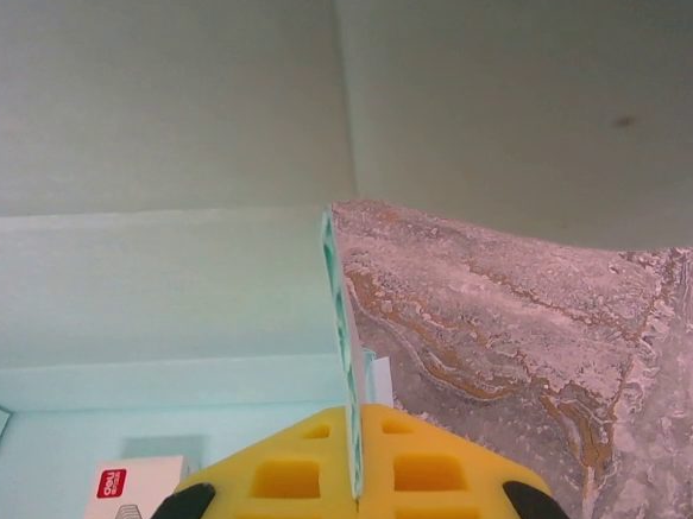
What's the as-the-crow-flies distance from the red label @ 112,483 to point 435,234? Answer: roughly 0.163m
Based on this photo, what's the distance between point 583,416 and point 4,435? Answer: roughly 0.215m
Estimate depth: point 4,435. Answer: roughly 0.174m
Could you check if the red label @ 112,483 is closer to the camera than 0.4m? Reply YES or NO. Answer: YES
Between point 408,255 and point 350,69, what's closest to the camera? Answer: point 350,69
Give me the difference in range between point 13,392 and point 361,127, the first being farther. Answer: roughly 0.104m
